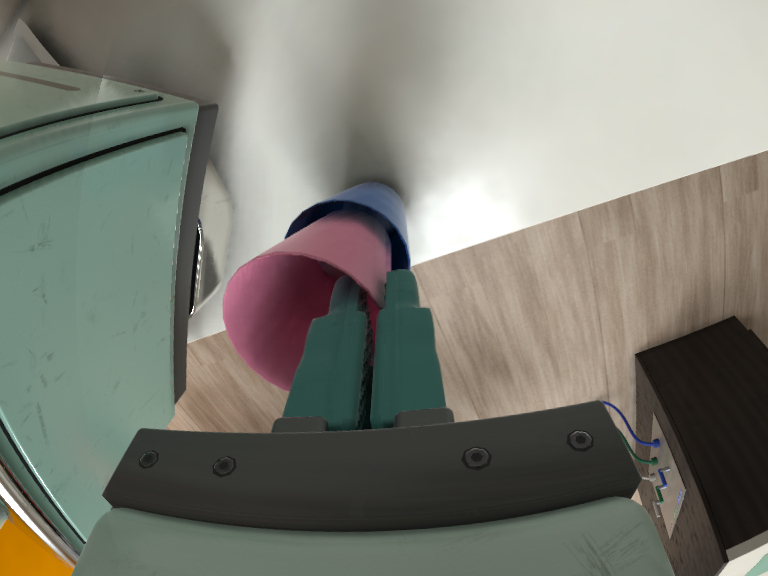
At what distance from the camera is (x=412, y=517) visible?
0.049m

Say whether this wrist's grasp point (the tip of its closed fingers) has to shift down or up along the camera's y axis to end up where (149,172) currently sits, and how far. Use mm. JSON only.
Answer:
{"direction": "up", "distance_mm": 56}

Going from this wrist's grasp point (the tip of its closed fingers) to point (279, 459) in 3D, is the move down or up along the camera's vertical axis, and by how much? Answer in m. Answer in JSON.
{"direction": "down", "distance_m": 0.023}

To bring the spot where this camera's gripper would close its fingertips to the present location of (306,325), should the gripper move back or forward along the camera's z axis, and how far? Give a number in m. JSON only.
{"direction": "forward", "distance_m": 0.033}

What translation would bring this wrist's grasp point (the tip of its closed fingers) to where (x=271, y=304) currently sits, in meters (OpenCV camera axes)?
(-0.050, 0.001, 0.021)

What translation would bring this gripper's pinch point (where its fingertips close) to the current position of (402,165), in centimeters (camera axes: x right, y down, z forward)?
(1.4, -8.5, 9.0)

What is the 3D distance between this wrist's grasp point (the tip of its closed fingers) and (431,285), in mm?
1110

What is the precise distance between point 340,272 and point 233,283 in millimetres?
85

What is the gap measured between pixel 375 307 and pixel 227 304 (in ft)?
0.238

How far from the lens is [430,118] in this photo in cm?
22.6

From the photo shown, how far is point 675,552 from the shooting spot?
0.900 meters

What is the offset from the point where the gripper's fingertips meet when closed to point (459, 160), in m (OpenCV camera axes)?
(0.049, -0.087, 0.083)

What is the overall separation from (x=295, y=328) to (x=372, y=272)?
0.060 meters

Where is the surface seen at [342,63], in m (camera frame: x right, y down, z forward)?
(-0.026, -0.140, 0.216)

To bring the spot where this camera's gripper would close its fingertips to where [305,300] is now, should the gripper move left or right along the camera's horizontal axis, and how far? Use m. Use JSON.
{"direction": "left", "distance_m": 0.038}

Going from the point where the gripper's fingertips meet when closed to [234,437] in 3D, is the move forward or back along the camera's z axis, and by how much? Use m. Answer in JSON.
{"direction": "back", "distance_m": 0.087}

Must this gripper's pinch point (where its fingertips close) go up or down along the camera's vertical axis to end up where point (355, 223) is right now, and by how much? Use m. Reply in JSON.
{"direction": "up", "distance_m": 0.035}

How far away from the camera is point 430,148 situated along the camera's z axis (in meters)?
0.235

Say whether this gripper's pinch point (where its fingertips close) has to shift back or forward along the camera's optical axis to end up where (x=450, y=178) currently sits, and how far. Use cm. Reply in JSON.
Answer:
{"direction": "forward", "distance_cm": 8.9}

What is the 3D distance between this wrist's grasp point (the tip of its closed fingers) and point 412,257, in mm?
125
